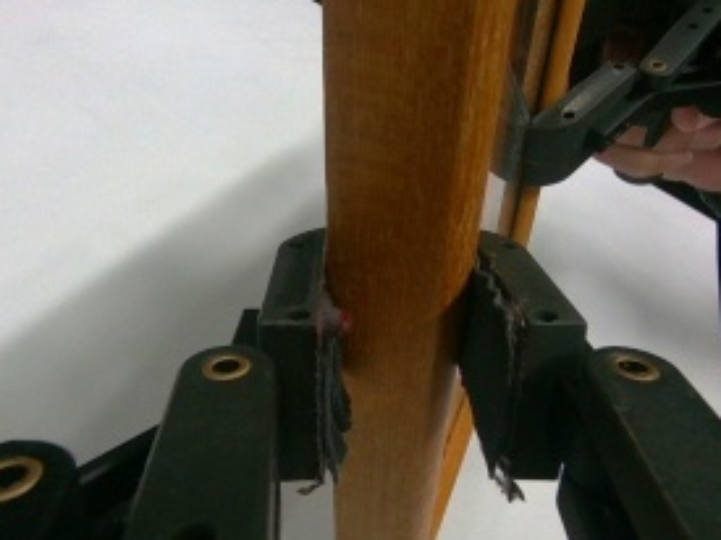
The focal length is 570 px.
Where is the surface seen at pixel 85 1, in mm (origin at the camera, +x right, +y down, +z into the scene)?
(-188, -183, 377)

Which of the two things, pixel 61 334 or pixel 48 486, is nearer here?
pixel 48 486

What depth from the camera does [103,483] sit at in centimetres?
6.3

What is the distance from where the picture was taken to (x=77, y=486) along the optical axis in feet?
0.185

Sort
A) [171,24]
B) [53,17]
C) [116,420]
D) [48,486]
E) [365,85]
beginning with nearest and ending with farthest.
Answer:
[48,486] → [365,85] → [116,420] → [53,17] → [171,24]

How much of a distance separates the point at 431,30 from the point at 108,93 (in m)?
0.301

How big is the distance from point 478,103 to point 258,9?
0.447 meters

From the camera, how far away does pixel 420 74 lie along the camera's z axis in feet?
0.233

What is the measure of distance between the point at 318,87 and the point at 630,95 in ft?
0.875

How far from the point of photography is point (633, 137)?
0.235 meters

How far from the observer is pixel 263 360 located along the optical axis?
7.2 centimetres

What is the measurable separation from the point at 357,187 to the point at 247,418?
0.037 meters

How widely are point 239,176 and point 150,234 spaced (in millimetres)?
68

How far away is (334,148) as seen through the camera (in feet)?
0.267

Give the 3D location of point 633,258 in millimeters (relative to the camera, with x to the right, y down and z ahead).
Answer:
(184, -8, 389)

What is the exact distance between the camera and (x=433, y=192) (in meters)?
0.078

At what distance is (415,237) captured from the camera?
82 millimetres

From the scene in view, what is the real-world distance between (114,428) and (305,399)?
0.142m

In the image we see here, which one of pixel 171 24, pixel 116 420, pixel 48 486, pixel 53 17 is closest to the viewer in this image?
pixel 48 486

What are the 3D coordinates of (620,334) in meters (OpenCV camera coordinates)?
(0.146, 0.036, 0.325)

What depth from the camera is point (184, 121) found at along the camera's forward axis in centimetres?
32.3

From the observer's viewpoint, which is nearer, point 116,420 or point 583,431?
point 583,431
